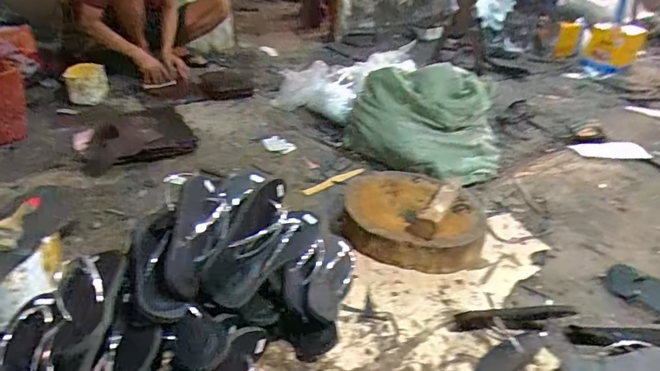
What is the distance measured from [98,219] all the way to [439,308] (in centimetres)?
84.4

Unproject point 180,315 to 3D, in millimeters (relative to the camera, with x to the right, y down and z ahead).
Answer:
(-216, 187, 625)

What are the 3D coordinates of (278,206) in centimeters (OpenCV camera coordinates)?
(-9.5, 3.9, 79.1)

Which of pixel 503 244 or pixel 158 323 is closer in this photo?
pixel 158 323

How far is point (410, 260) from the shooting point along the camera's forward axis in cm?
99.6

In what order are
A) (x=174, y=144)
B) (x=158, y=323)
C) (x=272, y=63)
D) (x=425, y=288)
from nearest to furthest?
1. (x=158, y=323)
2. (x=425, y=288)
3. (x=174, y=144)
4. (x=272, y=63)

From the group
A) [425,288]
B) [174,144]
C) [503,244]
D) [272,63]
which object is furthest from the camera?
[272,63]

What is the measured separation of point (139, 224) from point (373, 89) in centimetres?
87.9

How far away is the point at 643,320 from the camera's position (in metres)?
0.906

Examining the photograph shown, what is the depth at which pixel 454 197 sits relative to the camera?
1114mm

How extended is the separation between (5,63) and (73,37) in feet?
1.191

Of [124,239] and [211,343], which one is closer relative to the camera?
[211,343]

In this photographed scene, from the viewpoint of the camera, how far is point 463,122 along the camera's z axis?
5.028 feet

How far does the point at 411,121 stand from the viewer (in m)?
1.518

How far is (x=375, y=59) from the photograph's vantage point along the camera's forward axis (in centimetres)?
214.3

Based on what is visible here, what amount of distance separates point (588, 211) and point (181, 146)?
1.249 m

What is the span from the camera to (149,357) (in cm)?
60.0

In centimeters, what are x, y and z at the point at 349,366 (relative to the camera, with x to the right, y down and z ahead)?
(3.5, 32.5, 77.6)

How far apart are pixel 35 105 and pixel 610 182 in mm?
2027

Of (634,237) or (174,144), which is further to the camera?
(174,144)

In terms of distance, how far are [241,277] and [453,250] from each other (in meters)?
0.497

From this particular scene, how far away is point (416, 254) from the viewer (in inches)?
38.88

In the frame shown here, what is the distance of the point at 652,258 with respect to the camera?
44.06 inches
